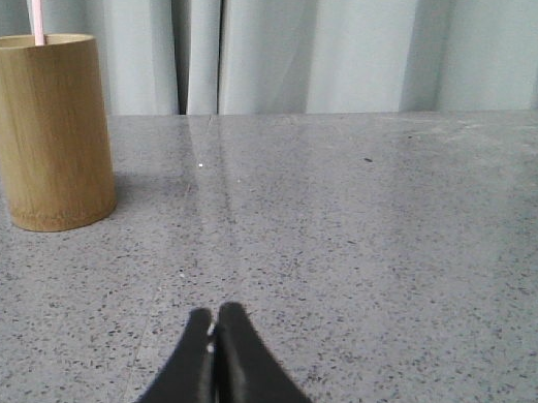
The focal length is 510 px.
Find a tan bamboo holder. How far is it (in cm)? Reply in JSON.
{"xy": [43, 90], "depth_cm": 32.5}
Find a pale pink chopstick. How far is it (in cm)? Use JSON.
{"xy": [36, 18], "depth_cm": 37.5}
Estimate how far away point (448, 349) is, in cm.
24.3
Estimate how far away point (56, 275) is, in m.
0.313
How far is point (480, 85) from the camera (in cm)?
66.4
